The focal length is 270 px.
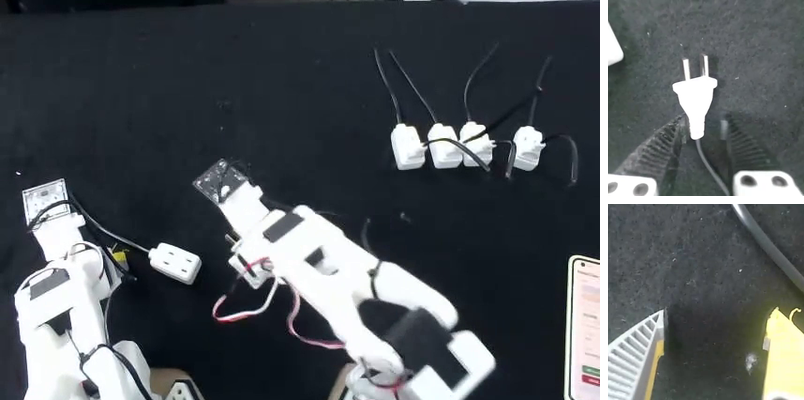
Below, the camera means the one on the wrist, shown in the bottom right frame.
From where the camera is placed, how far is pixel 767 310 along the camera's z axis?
4.84 inches

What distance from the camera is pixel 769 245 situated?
0.389 feet

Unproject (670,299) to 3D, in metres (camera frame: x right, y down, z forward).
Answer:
(-0.016, -0.001, 0.123)

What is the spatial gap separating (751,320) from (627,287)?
0.06 m

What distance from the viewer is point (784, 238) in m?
0.12

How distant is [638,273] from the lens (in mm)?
122

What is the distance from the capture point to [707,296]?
4.83 inches

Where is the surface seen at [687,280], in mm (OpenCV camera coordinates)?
(-8, -10, 122)

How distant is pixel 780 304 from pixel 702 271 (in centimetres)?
3.7

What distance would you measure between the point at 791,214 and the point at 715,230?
3.3 centimetres

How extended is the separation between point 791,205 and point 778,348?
0.06 m

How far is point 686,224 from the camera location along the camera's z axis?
118 mm

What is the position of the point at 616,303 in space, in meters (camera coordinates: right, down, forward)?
(-0.040, 0.001, 0.124)

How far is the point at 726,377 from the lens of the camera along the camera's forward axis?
0.13 metres

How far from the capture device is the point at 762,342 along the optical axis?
12.5 centimetres

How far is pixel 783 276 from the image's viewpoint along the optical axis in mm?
121

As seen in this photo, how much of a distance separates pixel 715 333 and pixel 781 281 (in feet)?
0.12

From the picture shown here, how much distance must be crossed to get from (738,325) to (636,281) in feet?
0.16
